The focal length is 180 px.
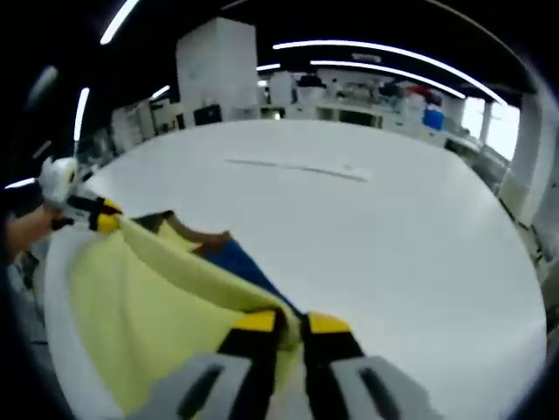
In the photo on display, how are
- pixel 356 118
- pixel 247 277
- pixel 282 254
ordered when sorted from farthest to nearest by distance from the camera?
pixel 356 118 → pixel 282 254 → pixel 247 277

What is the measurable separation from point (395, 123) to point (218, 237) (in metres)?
2.186

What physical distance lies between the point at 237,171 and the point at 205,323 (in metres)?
0.299

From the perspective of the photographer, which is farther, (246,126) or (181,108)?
(181,108)

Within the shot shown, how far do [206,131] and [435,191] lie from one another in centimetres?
96.8

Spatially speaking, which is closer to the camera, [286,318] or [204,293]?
[286,318]

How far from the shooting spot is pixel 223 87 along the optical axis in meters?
2.099

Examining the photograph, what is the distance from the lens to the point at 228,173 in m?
0.339

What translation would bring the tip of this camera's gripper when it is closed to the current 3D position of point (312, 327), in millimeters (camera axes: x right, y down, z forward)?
(3, 0, -39)

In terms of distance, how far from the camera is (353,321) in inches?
4.72

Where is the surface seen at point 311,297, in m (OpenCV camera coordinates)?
(0.020, 0.059, 0.139)

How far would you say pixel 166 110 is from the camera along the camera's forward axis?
10.682ft

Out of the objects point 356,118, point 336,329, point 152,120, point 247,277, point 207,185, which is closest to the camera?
point 336,329

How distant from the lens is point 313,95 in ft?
5.815

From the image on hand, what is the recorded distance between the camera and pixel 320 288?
14.5 cm

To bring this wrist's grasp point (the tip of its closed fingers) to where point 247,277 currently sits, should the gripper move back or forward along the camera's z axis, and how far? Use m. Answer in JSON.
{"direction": "forward", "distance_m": 0.026}

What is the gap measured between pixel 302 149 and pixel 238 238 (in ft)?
1.039

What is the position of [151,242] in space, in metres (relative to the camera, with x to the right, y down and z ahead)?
(-0.126, 0.017, 0.138)

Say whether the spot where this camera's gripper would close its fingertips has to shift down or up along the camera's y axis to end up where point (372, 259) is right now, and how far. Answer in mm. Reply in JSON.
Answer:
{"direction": "up", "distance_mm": 22}

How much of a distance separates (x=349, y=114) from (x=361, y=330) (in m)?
2.845

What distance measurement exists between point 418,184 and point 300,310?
0.319 meters

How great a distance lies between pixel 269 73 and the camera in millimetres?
3775

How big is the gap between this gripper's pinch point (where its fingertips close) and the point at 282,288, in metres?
0.026

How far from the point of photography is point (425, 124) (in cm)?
135.9

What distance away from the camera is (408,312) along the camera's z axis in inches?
4.58

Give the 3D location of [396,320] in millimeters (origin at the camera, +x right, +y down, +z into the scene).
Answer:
(88, 77, 114)

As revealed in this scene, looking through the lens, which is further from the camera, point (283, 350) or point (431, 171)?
point (431, 171)
